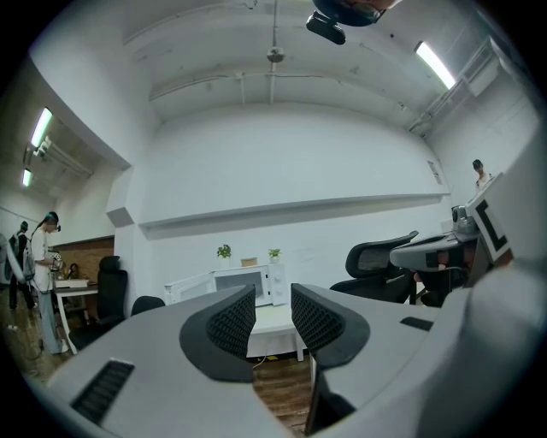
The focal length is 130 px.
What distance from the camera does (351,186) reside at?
1.181 meters

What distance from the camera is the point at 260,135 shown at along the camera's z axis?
4.201ft

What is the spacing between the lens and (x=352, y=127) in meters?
1.445

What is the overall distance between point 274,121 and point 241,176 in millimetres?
890

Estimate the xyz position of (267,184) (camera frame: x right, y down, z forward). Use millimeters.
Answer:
(-41, -322, 1128)

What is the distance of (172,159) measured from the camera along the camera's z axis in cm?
116.4

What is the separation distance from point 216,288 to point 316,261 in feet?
2.861

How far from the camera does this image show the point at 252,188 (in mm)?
1112

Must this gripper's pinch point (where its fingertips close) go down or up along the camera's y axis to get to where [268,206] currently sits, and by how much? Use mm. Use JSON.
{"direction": "up", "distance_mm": 173}

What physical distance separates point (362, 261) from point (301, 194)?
79.9 centimetres

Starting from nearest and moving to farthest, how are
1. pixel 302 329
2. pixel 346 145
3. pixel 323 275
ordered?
pixel 302 329 < pixel 323 275 < pixel 346 145

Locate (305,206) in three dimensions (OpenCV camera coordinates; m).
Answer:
(0.328, -0.136, 1.254)

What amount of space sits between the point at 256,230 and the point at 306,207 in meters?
0.540

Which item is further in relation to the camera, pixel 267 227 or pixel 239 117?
pixel 239 117

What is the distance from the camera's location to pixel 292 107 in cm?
146.1

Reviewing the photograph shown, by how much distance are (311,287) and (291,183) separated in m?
1.123

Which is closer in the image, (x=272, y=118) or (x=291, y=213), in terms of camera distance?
(x=291, y=213)

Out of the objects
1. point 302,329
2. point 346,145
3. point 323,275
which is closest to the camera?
point 302,329

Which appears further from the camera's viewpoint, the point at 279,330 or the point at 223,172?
the point at 223,172

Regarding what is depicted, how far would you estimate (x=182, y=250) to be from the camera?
3.602 ft

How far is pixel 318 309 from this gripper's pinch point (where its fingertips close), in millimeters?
44

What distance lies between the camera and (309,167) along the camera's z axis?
1.203 meters

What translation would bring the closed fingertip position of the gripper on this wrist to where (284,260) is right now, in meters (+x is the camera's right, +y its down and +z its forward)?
(0.096, 0.310, 1.018)

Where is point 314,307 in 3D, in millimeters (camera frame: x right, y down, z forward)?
(28, 58, 74)

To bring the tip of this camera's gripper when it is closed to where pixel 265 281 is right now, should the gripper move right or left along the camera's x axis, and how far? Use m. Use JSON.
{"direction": "left", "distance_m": 0.051}

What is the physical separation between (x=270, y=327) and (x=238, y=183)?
3.521ft

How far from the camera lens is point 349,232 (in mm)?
1223
